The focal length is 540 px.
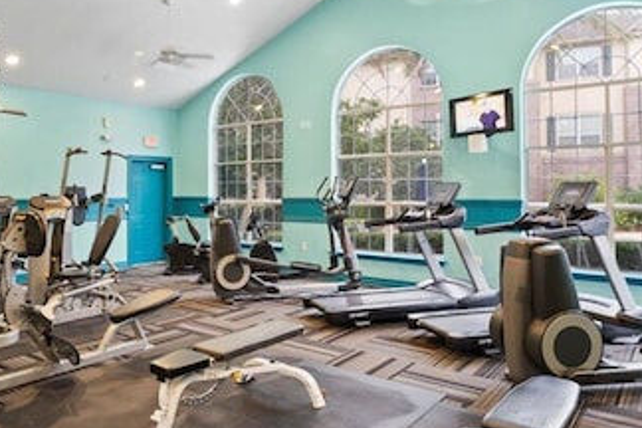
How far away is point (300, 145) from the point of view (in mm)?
8045

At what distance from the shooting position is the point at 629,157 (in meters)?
6.15

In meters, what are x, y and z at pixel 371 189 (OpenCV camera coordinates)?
(0.65, -0.37, 7.68)

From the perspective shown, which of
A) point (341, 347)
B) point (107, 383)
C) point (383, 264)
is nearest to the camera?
point (107, 383)

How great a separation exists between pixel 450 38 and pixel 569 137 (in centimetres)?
177

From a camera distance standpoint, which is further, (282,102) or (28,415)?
(282,102)

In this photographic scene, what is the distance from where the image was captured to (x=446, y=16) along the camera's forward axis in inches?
266

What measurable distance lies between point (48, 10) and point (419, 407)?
5532 millimetres

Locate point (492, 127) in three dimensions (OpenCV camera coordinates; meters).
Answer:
(1.90, -1.01, 6.42)

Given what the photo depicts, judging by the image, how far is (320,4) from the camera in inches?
304

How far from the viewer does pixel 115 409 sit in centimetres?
324

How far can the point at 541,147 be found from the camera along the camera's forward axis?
646 centimetres

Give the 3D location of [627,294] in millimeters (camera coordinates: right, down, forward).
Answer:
(2449, 626, 4889)

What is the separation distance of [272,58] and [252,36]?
1.71 ft

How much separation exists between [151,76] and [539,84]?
5.36 metres

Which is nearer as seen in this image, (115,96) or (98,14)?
(98,14)

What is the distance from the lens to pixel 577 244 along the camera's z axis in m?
6.51

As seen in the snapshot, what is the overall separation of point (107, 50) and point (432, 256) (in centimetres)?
495

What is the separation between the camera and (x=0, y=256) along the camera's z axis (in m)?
4.25

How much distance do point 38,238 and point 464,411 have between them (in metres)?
3.43

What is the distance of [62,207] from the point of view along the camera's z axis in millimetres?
4647

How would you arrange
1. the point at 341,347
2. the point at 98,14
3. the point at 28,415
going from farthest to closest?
1. the point at 98,14
2. the point at 341,347
3. the point at 28,415

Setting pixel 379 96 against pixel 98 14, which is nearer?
pixel 98 14
